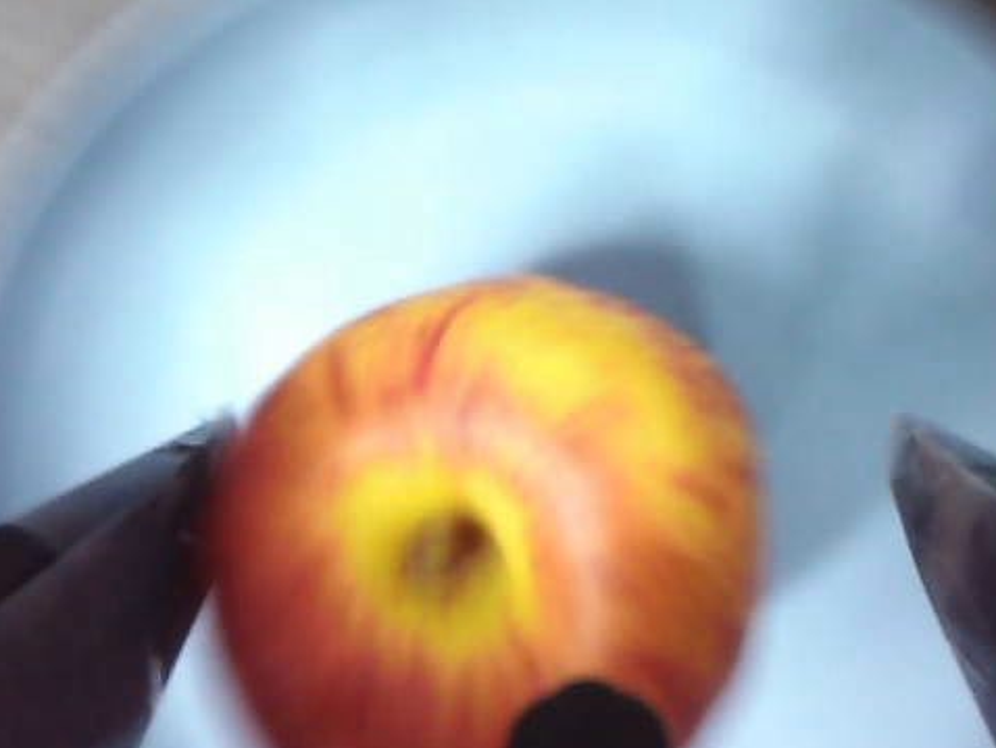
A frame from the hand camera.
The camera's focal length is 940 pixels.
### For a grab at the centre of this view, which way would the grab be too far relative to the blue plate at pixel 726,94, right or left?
Left

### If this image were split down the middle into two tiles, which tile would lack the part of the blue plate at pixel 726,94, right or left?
Left

